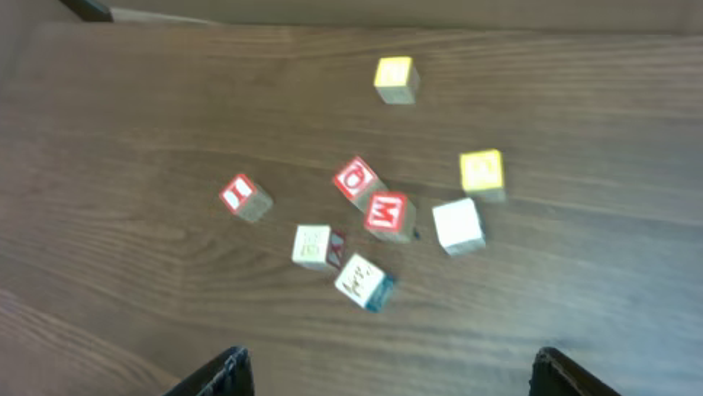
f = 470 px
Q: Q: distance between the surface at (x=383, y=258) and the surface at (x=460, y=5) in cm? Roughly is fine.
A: 24
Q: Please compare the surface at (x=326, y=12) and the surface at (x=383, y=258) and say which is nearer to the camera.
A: surface at (x=383, y=258)
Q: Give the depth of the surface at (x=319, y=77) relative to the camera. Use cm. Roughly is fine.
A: 49
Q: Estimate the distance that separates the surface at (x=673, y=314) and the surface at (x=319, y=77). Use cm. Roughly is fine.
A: 37
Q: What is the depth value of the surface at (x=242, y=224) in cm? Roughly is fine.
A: 46
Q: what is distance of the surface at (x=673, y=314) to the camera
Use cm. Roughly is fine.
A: 28
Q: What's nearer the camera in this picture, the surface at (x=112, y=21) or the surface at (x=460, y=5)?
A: surface at (x=460, y=5)
